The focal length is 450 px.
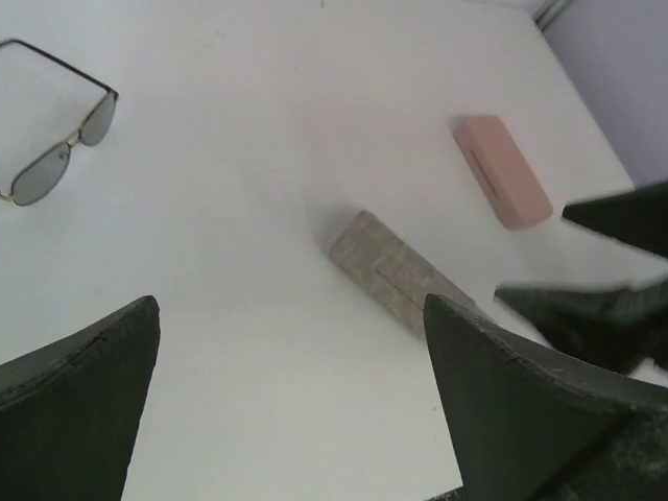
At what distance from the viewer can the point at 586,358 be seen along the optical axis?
0.838ft

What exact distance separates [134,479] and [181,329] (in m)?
0.117

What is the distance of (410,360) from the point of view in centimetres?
44.7

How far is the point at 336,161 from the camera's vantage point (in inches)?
20.64

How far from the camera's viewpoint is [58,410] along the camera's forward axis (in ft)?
0.268

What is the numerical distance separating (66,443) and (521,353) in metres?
0.094

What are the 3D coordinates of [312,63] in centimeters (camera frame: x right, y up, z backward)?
(-2.9, 24.3, -58.4)

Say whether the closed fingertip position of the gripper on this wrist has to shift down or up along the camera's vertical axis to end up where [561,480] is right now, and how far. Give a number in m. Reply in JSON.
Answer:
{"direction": "down", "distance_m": 0.019}

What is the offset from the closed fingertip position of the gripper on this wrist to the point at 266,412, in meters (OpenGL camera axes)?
(-0.042, -0.116, -0.221)

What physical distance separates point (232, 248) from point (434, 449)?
0.862 ft

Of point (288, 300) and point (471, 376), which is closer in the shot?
point (471, 376)

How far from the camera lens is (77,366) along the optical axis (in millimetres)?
89

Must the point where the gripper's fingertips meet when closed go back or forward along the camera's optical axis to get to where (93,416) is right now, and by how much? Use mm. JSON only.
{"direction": "back", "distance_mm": 53}

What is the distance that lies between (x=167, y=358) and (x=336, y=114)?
354 millimetres

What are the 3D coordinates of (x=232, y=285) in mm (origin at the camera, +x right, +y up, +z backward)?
(-94, -32, -406)

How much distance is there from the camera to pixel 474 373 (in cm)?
11.1

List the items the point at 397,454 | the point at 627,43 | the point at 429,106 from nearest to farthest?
the point at 397,454, the point at 429,106, the point at 627,43

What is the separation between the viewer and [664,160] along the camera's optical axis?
2.550 ft

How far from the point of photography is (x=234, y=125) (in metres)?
0.488

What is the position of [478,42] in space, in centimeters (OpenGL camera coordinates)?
(23.9, 34.7, -77.0)

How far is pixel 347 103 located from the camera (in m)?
0.574

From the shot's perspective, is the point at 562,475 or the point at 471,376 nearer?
the point at 562,475

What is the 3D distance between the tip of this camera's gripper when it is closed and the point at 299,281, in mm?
288

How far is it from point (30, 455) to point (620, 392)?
0.097 metres

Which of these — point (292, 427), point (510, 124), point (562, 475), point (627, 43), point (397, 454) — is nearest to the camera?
point (562, 475)

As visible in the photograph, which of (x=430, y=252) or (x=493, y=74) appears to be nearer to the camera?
(x=430, y=252)

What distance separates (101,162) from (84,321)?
6.13 inches
